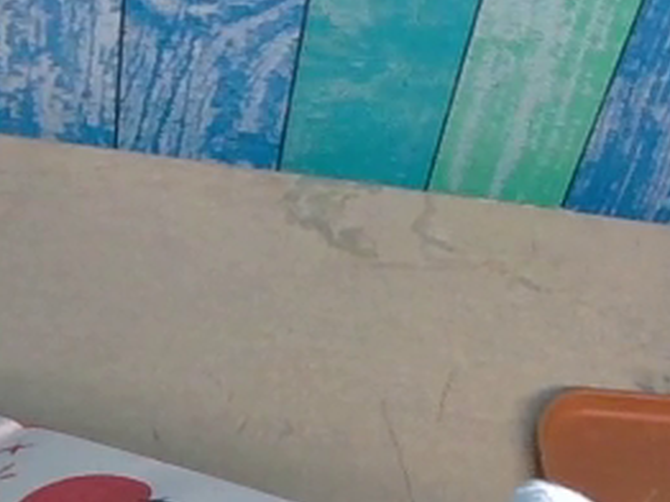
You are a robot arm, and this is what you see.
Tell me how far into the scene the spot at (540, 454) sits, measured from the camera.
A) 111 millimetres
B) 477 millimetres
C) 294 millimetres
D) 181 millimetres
B
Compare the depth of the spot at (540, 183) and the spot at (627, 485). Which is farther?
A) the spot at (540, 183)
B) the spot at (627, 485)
A
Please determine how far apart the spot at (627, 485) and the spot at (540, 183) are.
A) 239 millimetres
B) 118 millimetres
A
